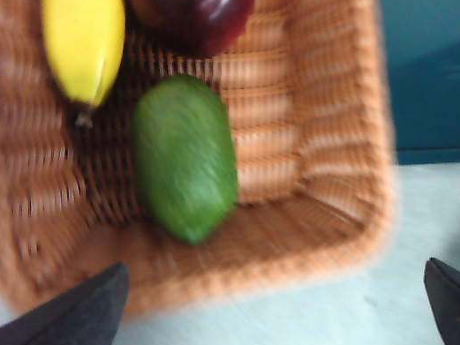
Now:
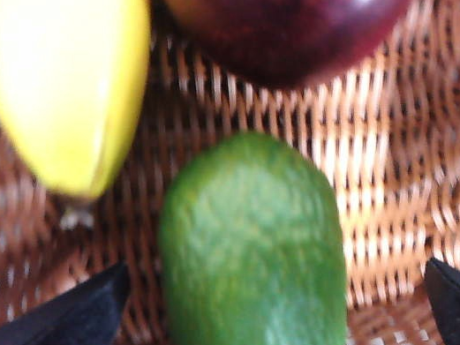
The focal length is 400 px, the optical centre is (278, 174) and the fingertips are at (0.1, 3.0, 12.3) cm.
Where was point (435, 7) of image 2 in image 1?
[286, 24]
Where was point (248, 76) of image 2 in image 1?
[176, 49]
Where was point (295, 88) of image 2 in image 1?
[206, 65]
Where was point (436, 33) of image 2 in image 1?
[288, 40]
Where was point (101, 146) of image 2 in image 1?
[100, 76]
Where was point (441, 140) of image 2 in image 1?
[295, 100]
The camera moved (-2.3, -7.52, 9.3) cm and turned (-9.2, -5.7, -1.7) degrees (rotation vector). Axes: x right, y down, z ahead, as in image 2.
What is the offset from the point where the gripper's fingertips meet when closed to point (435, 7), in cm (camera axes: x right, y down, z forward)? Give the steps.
Same point in image 1: (286, 24)
Lens distortion: small
With the camera's turn undone = (286, 24) rotated by (9.2, 5.7, 1.7) degrees = (334, -55)
Shift in x = 334 - 435 = -101 px
Pixels from centre = 334 - 278 = 56 px
Depth = (focal length * move right - pixels from centre * move ahead) / shift = (400 * (-2.3) - 56 * 9.3) / (-101) = (-920 - 520.8) / (-101) = -1440.8 / (-101) = 14.3 cm
Right of the camera = (x - centre x) * depth / focal length = (435 - 278) * 14.3 / 400 = 5.6 cm
Down from the camera = (y - centre y) * depth / focal length = (7 - 174) * 14.3 / 400 = -6.0 cm
Offset = (right, down, depth) - fingertips = (5.6, -6.0, 14.3) - (0.1, 3.0, 12.3) = (5.5, -9.0, 2.0) cm
Between the fingers? no
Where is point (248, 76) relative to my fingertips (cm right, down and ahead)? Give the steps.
Same point in image 1: (176, 49)
Lens distortion: small
With the camera's turn undone = (176, 49) rotated by (9.2, 5.7, 1.7) degrees = (217, -25)
Shift in y = -25 - 76 = -101 px
Pixels from centre = -25 - 174 = -199 px
Depth = (focal length * move down - pixels from centre * move ahead) / shift = (400 * (-7.52) - (-199) * 9.3) / (-101) = (-3008 - (-1850.7)) / (-101) = -1157.3 / (-101) = 11.5 cm
Right of the camera = (x - centre x) * depth / focal length = (248 - 278) * 11.5 / 400 = -0.9 cm
Down from the camera = (y - centre y) * depth / focal length = (76 - 174) * 11.5 / 400 = -2.8 cm
Offset = (right, down, depth) - fingertips = (-0.9, -2.8, 11.5) - (0.1, 3.0, 12.3) = (-1.0, -5.8, -0.8) cm
Between the fingers? no
